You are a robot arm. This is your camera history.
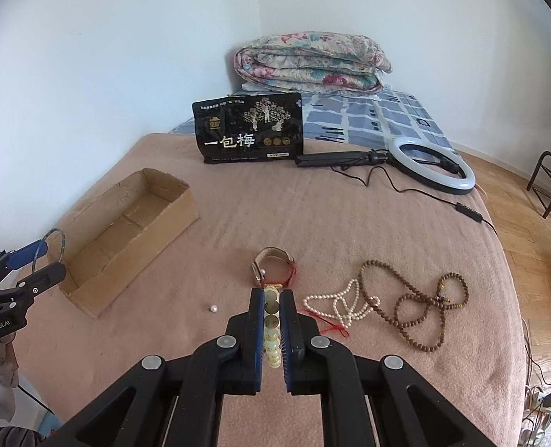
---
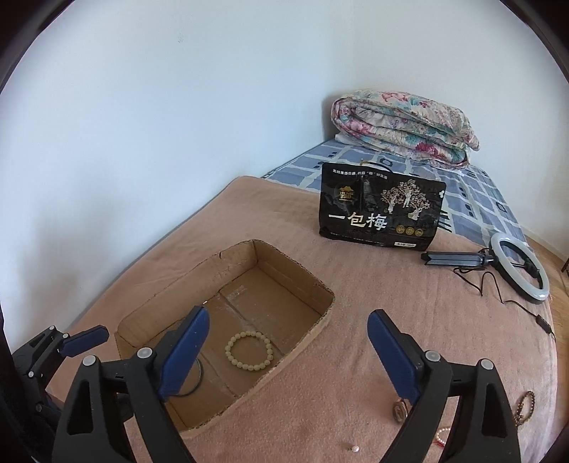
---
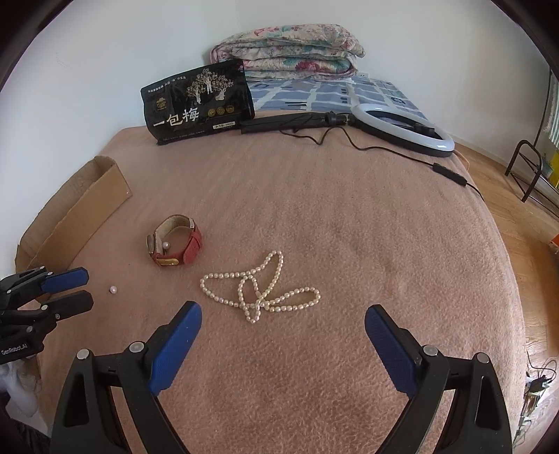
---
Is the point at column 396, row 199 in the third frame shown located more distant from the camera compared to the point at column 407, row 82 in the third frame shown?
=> No.
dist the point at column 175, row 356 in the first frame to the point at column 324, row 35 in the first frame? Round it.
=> roughly 48 in
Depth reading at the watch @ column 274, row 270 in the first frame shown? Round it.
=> The watch @ column 274, row 270 in the first frame shown sits about 12 in away.
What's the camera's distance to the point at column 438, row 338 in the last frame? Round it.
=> Depth: 5 in.
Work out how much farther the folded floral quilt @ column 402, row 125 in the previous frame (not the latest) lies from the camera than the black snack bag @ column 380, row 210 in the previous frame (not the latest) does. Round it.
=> It's 17 in farther away.
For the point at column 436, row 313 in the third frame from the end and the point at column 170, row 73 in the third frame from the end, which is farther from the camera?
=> The point at column 170, row 73 in the third frame from the end, by depth.
